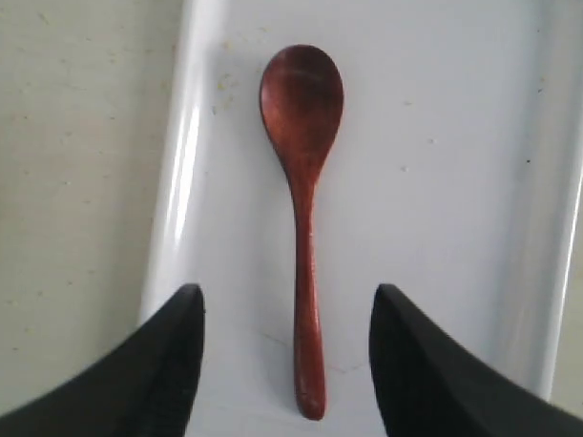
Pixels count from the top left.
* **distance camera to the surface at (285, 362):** 245 mm
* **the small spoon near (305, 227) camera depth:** 238 mm
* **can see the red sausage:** no
